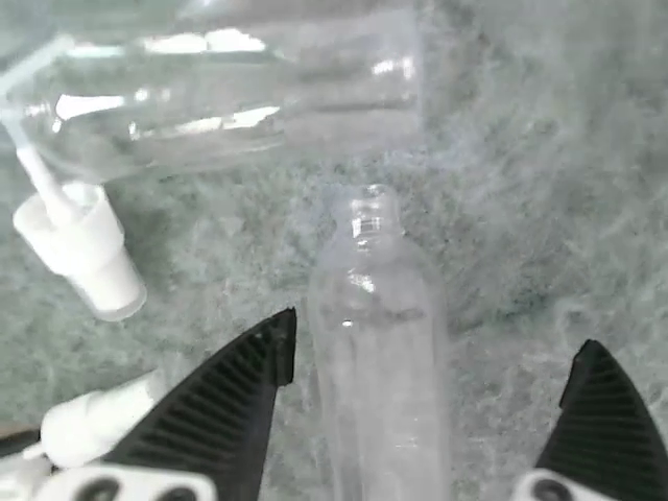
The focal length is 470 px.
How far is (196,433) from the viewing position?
88 millimetres

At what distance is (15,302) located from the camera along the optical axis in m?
0.162

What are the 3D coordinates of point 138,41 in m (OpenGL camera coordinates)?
(-0.060, 0.062, -0.139)

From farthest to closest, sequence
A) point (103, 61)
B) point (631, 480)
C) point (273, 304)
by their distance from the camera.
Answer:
point (273, 304) > point (103, 61) > point (631, 480)

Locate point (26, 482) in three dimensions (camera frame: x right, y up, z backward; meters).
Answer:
(-0.120, -0.088, -0.177)

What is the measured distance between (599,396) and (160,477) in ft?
0.278

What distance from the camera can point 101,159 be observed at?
0.486ft

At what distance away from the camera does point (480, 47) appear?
0.479ft

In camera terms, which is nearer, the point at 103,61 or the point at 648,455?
the point at 648,455

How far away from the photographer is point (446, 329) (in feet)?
0.571

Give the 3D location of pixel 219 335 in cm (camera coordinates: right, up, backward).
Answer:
(-4.5, -3.0, -17.0)

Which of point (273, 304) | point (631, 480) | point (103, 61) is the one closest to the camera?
point (631, 480)

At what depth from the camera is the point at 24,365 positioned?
6.67 inches

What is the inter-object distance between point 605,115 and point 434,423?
4.97 inches

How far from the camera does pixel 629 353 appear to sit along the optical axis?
181mm

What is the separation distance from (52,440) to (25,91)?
11.6 cm

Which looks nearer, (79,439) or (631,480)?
(631,480)

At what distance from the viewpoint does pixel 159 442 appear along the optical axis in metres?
0.084

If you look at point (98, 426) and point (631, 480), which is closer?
point (631, 480)

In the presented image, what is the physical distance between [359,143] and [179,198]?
6.1 cm

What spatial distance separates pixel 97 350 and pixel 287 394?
0.070 meters

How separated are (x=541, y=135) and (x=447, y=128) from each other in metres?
0.031

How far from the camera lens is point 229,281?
164mm
